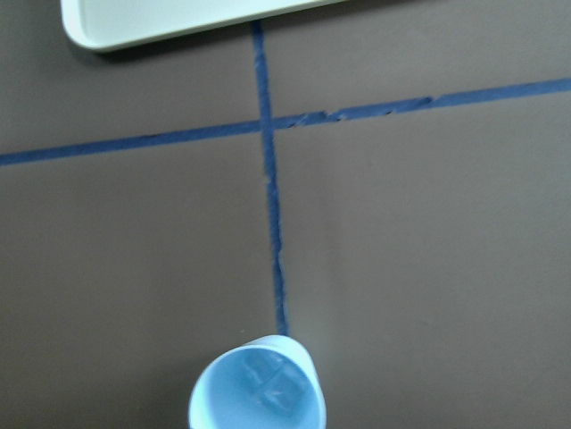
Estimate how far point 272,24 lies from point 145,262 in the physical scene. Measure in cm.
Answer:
22.0 cm.
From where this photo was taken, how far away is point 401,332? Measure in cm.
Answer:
30.8 cm.
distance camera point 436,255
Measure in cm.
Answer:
31.1 cm.
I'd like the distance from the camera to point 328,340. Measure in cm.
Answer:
31.3 cm.
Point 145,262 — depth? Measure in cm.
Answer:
33.3 cm.
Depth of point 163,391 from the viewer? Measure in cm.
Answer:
32.2 cm.
